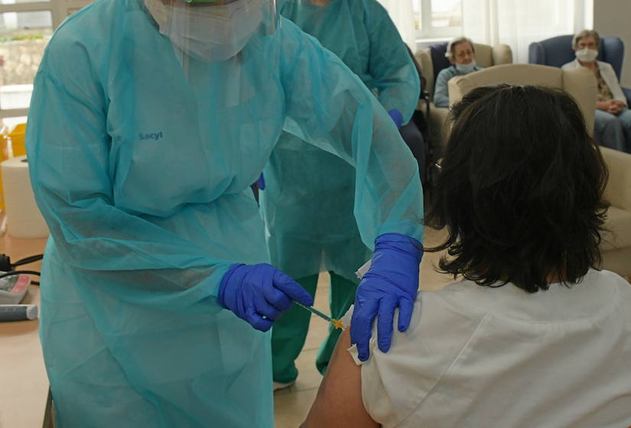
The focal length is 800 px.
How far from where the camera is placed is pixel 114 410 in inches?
49.1

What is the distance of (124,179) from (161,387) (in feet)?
1.08

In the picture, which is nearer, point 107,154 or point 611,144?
point 107,154

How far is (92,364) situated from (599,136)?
4.08 m

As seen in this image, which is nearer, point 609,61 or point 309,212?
point 309,212

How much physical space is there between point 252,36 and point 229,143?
0.57ft

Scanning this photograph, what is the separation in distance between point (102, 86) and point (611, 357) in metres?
0.79

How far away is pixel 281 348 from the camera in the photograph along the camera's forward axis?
8.64 feet

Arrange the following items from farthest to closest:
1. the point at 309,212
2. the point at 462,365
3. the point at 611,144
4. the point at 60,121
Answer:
the point at 611,144 > the point at 309,212 > the point at 60,121 > the point at 462,365

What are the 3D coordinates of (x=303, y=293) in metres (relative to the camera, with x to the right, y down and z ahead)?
(-0.02, 0.11, 1.13)

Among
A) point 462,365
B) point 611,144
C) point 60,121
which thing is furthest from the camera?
point 611,144

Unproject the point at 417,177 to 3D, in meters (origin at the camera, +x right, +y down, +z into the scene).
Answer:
(0.17, -0.06, 1.34)

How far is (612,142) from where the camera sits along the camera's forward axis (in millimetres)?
4678

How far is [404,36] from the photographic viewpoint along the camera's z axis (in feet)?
17.2

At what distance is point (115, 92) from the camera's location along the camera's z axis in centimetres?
118

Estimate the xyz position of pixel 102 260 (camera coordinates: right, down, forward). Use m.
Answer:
(-0.31, 0.07, 1.18)

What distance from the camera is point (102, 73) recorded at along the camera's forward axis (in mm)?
1170

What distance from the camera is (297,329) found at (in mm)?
2623

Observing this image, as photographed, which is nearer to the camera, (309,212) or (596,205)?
(596,205)

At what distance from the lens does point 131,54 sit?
1.21 m

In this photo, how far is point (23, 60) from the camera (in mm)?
4902

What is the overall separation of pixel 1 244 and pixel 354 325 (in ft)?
4.06

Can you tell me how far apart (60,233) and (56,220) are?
23 mm
